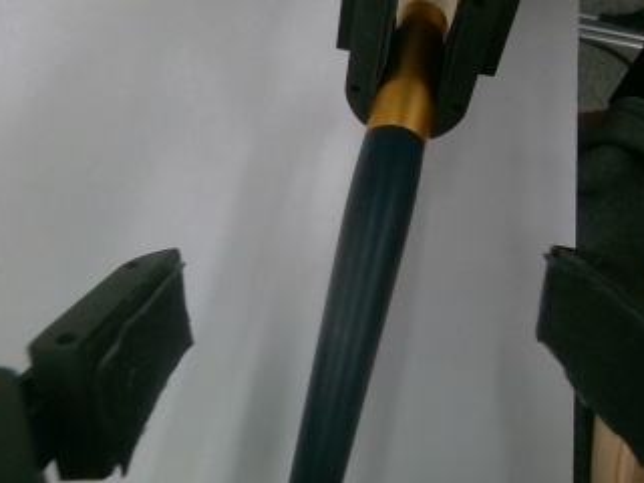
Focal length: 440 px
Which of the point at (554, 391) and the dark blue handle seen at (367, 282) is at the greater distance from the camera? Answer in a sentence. Between the dark blue handle seen at (367, 282) and the point at (554, 391), the one that lies farther from the camera is the point at (554, 391).
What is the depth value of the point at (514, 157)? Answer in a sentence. The point at (514, 157) sits 8in from the camera.
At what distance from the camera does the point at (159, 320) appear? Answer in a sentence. The estimated depth of the point at (159, 320) from the camera is 3in.
